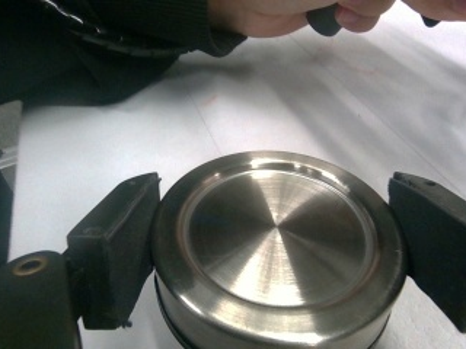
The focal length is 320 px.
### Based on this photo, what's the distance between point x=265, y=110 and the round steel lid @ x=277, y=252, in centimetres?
13.0cm

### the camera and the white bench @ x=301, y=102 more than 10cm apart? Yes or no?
Yes

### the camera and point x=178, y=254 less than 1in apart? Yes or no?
No

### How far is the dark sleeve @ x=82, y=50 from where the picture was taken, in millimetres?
182mm

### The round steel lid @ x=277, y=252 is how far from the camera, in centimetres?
7.5cm

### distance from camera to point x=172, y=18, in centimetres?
16.3cm

